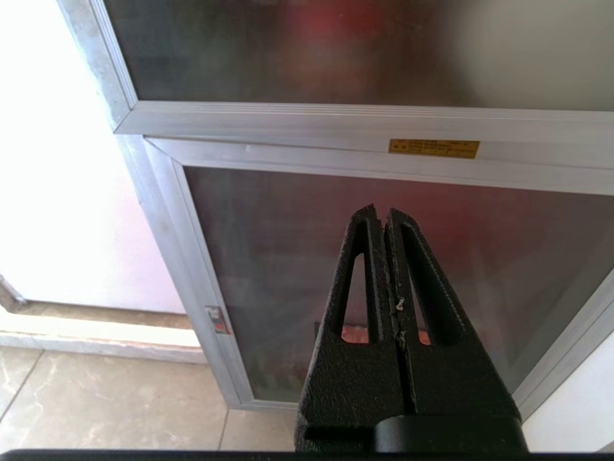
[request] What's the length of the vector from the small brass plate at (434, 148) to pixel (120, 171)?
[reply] 646 mm
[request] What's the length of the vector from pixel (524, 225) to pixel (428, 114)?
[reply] 199 mm
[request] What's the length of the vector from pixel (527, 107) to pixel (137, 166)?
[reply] 409 mm
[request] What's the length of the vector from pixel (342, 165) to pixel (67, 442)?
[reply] 1166 mm
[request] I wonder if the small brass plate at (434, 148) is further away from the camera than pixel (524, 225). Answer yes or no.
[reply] No
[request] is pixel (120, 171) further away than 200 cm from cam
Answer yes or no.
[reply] No
